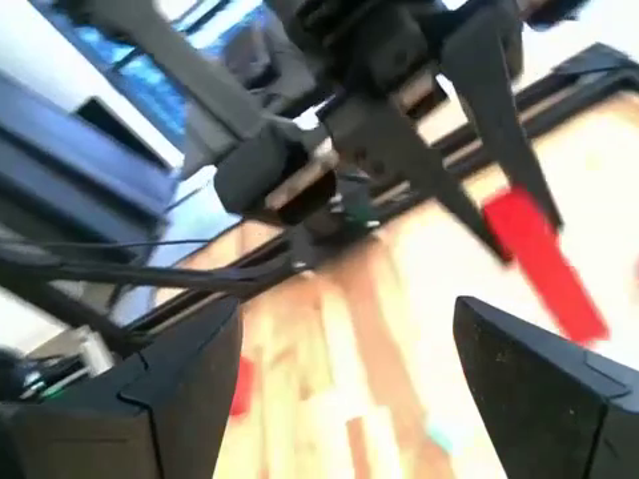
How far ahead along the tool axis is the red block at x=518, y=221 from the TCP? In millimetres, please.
53 millimetres
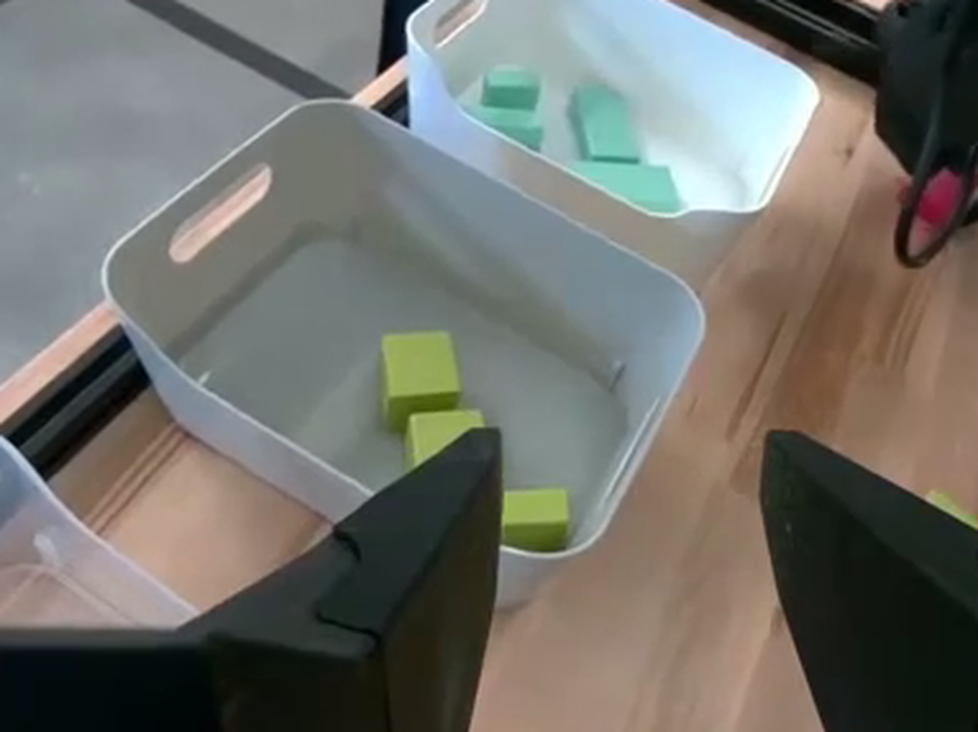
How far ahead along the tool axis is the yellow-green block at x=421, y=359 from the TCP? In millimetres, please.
227 millimetres
